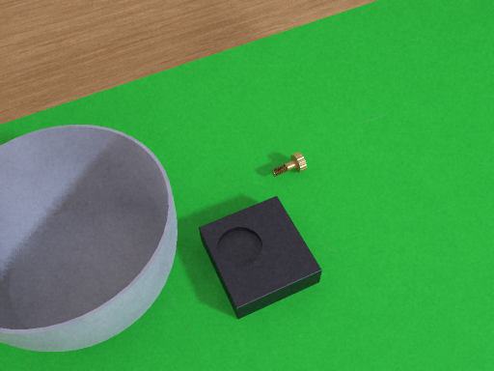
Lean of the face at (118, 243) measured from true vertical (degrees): 90
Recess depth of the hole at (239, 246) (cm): 0.5
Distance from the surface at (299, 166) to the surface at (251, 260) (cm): 11.1
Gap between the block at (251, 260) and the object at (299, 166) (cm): 3.2
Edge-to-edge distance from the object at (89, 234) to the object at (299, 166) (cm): 10.8
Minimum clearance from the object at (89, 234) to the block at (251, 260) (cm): 2.2
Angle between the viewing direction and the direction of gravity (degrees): 36
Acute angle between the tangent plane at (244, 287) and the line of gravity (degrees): 90
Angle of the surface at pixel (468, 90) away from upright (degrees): 90
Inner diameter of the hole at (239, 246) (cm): 3.8
